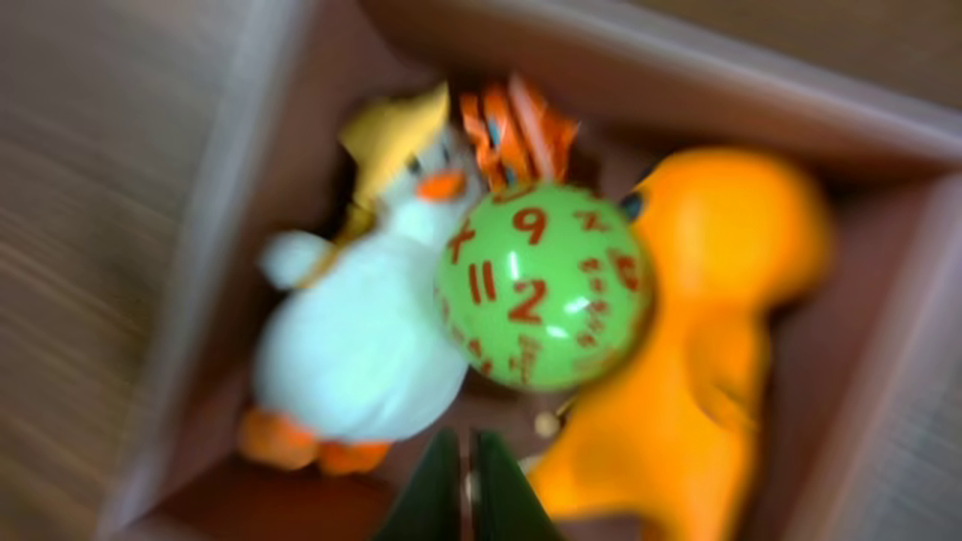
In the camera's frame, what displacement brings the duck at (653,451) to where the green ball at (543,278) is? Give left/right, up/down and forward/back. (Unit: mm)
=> left 35 mm, then up 52 mm, then back 19 mm
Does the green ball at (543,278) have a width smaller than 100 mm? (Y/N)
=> Y
